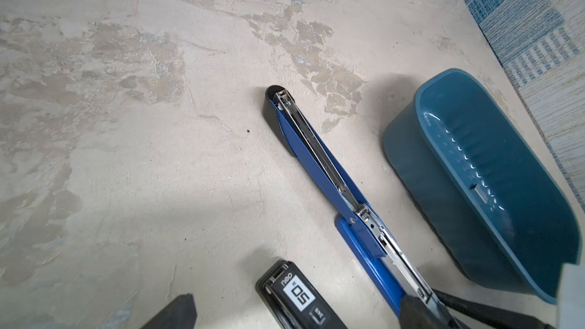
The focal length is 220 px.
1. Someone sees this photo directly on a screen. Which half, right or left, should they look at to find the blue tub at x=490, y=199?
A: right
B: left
A
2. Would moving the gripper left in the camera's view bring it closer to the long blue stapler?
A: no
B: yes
A
